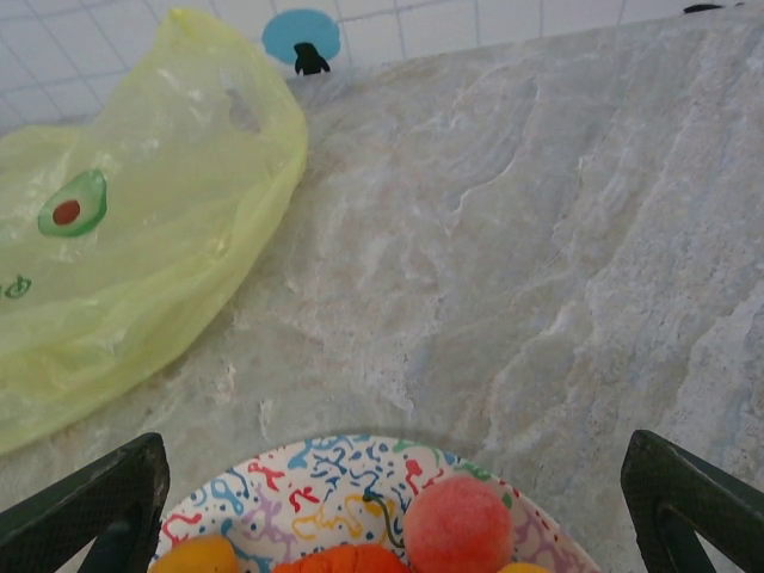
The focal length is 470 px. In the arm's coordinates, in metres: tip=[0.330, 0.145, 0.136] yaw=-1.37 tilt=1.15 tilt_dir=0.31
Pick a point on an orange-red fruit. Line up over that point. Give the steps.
Orange-red fruit: at (457, 522)
Spot straight below the gripper: (456, 538)
Gap right in the image ≈ 0.001 m
Gap up in the image ≈ 0.005 m
Image right, in the arm's axes = (cos(yaw), sin(yaw)) = (cos(-1.37), sin(-1.37)) = (0.199, -0.980)
Image up, in the arm's axes = (-sin(yaw), cos(yaw)) = (0.980, 0.199)
Move = gap right * image right + gap up * image up = 0.001 * (0.199, -0.980) + 0.005 * (0.980, 0.199) = (0.005, 0.000) m
New position = tip + move = (0.330, 0.145) + (0.005, 0.000) = (0.335, 0.145) m
Distance to move = sqrt(0.005^2 + 0.000^2) = 0.005 m
Lined up before moving (within 0.02 m)? 0.005 < 0.02, so yes
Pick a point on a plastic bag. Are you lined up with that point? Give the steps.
Plastic bag: at (115, 310)
Spot straight below the gripper: (456, 538)
Gap right in the image ≈ -0.179 m
Gap up in the image ≈ 0.120 m
Image right, in the arm's axes = (cos(yaw), sin(yaw)) = (cos(-1.37), sin(-1.37)) = (0.199, -0.980)
Image up, in the arm's axes = (-sin(yaw), cos(yaw)) = (0.980, 0.199)
Move = gap right * image right + gap up * image up = -0.179 * (0.199, -0.980) + 0.120 * (0.980, 0.199) = (0.082, 0.199) m
New position = tip + move = (0.330, 0.145) + (0.082, 0.199) = (0.412, 0.344) m
Distance to move = sqrt(0.082^2 + 0.199^2) = 0.215 m
Lined up (within 0.02 m)? 0.215 >= 0.02, so no
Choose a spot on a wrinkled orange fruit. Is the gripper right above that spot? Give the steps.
Wrinkled orange fruit: at (208, 554)
Spot straight below the gripper: (456, 538)
Gap right in the image ≈ -0.106 m
Gap up in the image ≈ 0.002 m
Image right, in the arm's axes = (cos(yaw), sin(yaw)) = (cos(-1.37), sin(-1.37)) = (0.199, -0.980)
Image up, in the arm's axes = (-sin(yaw), cos(yaw)) = (0.980, 0.199)
Move = gap right * image right + gap up * image up = -0.106 * (0.199, -0.980) + 0.002 * (0.980, 0.199) = (-0.019, 0.104) m
New position = tip + move = (0.330, 0.145) + (-0.019, 0.104) = (0.311, 0.249) m
Distance to move = sqrt((-0.019)^2 + 0.104^2) = 0.106 m
Lined up (within 0.02 m)? 0.106 >= 0.02, so no
